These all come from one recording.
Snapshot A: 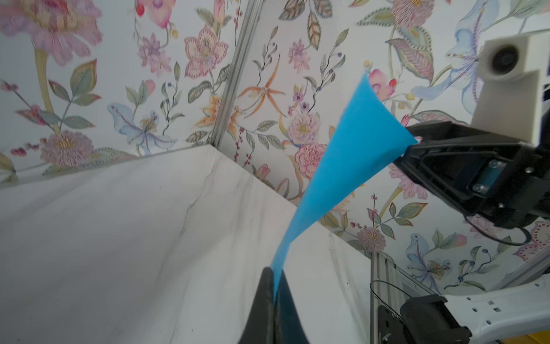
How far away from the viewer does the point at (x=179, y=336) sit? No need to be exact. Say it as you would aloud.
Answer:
Twenty-nine centimetres
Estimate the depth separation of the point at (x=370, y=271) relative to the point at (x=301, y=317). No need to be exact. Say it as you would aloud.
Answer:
Nineteen centimetres
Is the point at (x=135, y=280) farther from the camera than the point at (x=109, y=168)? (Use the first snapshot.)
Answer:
No
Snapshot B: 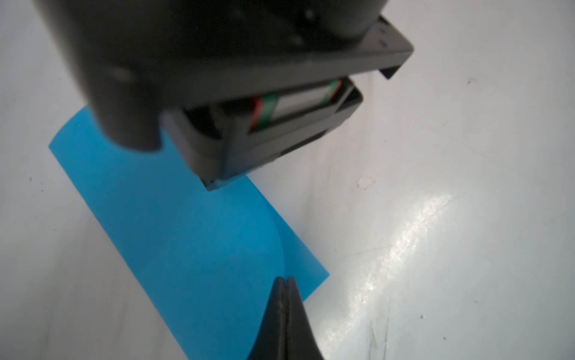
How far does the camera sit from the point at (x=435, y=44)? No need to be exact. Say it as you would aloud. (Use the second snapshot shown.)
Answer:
Thirteen centimetres
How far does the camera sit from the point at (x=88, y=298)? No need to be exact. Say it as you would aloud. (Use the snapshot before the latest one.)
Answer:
Twenty-eight centimetres
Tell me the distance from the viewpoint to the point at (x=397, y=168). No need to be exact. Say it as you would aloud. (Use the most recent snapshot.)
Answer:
Thirteen centimetres
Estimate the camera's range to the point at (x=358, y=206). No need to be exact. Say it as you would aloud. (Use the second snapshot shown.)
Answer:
Thirteen centimetres
